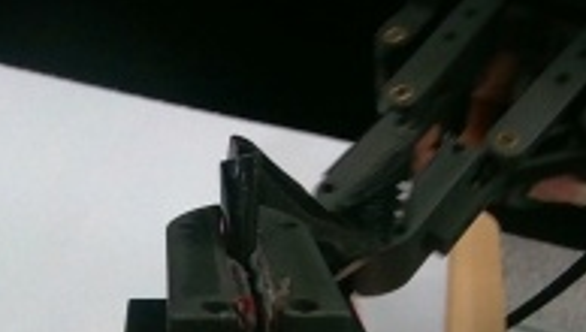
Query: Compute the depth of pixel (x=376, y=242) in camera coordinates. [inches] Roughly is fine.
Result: Approx. 6 inches.
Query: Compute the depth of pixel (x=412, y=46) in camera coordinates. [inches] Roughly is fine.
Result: Approx. 8 inches.
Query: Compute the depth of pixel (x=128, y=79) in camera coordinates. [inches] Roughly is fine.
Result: Approx. 52 inches.
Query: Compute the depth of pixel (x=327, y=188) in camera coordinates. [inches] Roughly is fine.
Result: Approx. 7 inches.
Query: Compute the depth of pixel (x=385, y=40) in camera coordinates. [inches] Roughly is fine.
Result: Approx. 8 inches.
